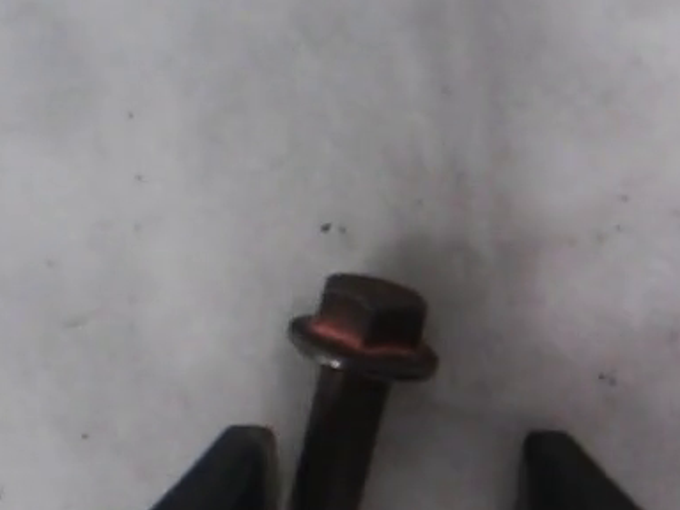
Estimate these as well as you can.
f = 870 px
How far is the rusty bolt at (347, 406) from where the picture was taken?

Around 115 mm.

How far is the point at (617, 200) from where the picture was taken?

Around 119 mm.

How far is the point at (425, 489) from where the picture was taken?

Around 128 mm.

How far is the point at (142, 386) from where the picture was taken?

Around 137 mm.

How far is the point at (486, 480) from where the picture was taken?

Around 126 mm.

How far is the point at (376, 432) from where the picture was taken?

Around 118 mm.

